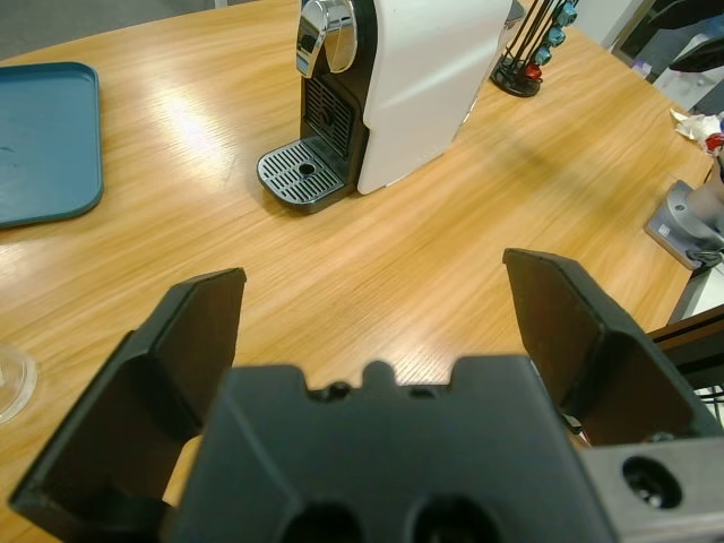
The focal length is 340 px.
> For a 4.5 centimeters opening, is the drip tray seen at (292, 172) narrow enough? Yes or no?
no
